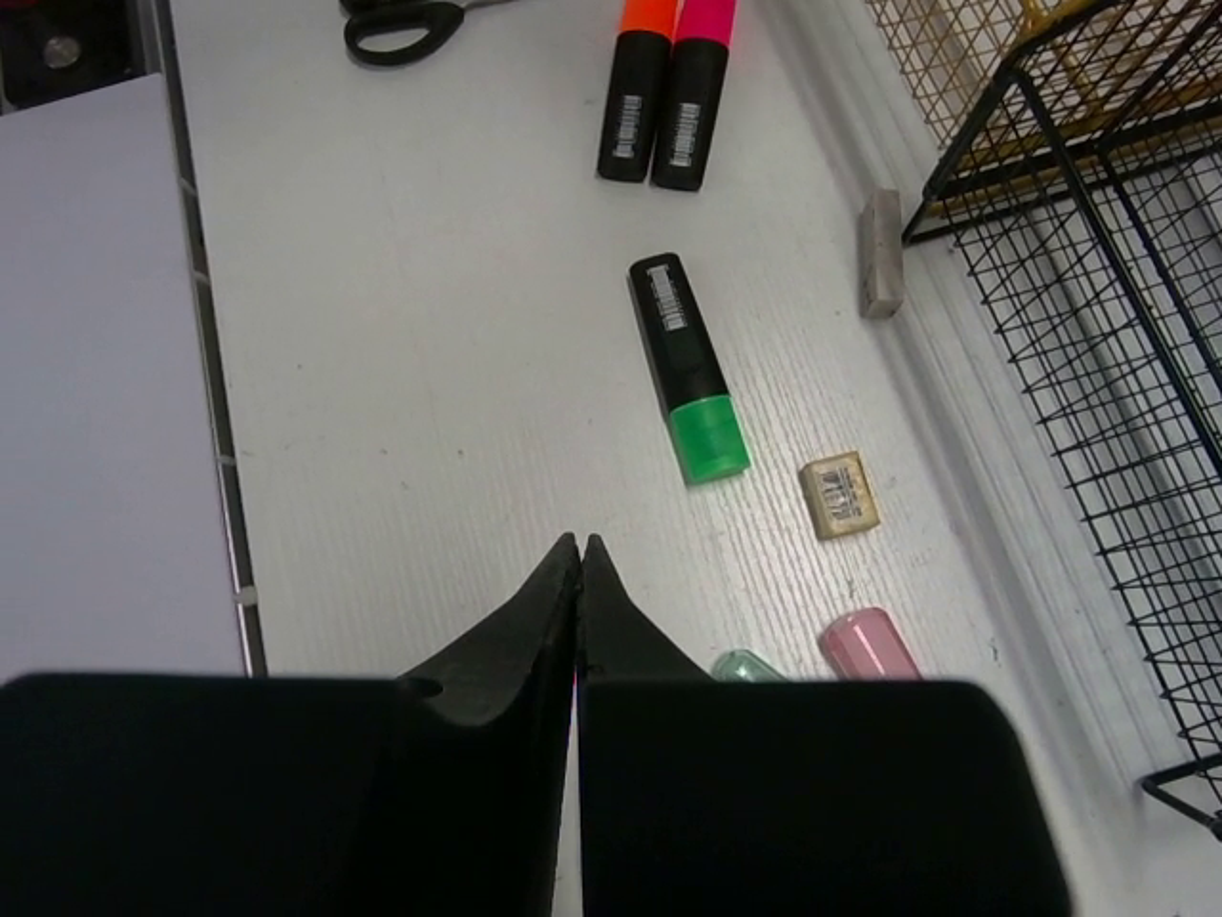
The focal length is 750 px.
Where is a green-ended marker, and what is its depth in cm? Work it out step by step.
Position in the image: (707, 434)
Endpoints: (655, 377), (715, 358)
Apparent size = sqrt((715 - 655)^2 + (377 - 358)^2) = 63 px
Physical size ≈ 2.7 cm
Depth = focal length * physical size / apparent size = 750 * 2.7 / 63 = 32.1 cm
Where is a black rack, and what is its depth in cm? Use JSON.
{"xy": [1075, 190], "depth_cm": 22.3}
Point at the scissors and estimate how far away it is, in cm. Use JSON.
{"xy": [367, 27], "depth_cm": 38.5}
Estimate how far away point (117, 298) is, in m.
0.362
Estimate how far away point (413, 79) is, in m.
0.381
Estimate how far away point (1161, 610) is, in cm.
29.6
